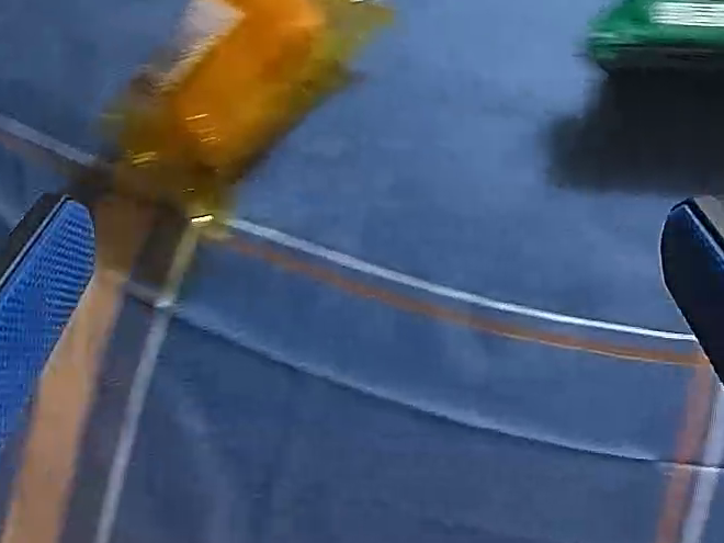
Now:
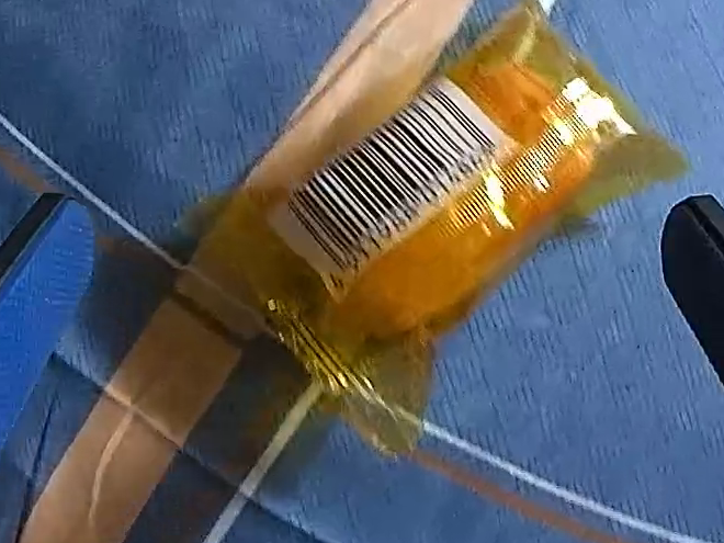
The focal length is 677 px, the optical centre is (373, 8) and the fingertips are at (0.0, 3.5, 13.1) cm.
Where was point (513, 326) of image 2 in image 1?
[312, 155]
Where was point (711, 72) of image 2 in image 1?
out of view
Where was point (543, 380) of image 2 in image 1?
[345, 189]
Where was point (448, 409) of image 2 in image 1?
[269, 215]
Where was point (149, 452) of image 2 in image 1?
[109, 299]
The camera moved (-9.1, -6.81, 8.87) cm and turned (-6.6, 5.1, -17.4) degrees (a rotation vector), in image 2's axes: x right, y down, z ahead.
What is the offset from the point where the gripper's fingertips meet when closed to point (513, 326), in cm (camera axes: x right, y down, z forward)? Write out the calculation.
Match in image 1: (312, 155)
Lens distortion: noticeable, but triangulation still works here
Without the rotation = (312, 155) rotated by (6.6, -5.1, 17.4) degrees = (223, 44)
Parallax in x = 223 - 513 = -290 px
Pixels from centre = 223 - 373 = -150 px
Depth = (focal length * move right - pixels from centre * move ahead) / parallax = (677 * (-9.1) - (-150) * 8.87) / (-290) = (-6160.7 - (-1330.5)) / (-290) = -4830.2 / (-290) = 16.7 cm
Right of the camera ~ 3.8 cm
Down from the camera ~ 8.7 cm
From the fingertips = (right, down, depth) - fingertips = (3.8, 8.7, 16.7) - (0.0, 3.5, 13.1) = (3.8, 5.2, 3.6) cm
Between the fingers? no
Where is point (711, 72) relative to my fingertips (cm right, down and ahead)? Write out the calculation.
Match in image 1: out of view, so can't triangulate
Depth ~ 19.2 cm
Right of the camera ~ 10.6 cm
Down from the camera ~ 2.0 cm
From the fingertips = (right, down, depth) - fingertips = (10.6, 2.0, 19.2) - (0.0, 3.5, 13.1) = (10.6, -1.5, 6.1) cm
Between the fingers? no
